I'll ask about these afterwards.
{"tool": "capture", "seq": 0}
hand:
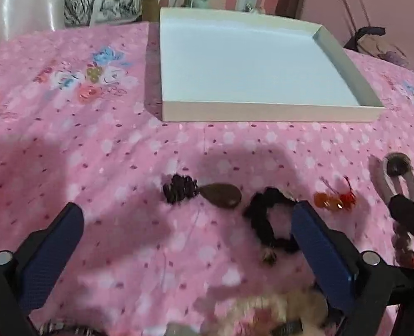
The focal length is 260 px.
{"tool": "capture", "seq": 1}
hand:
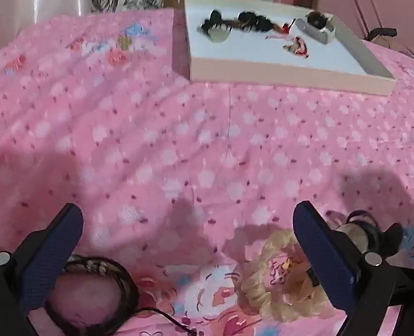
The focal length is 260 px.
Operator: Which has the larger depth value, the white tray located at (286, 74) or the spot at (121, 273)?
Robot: The white tray located at (286, 74)
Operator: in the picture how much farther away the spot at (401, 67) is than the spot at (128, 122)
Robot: 15.4 centimetres
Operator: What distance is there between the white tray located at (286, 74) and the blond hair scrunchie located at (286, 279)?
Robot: 23.5 centimetres
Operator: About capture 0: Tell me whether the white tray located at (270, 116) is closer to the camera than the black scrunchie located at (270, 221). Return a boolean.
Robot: False
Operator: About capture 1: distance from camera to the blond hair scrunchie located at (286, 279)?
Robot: 17.2 centimetres
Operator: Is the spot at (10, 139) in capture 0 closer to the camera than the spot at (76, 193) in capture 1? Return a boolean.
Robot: False
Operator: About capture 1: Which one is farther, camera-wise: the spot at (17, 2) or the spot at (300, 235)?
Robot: The spot at (17, 2)
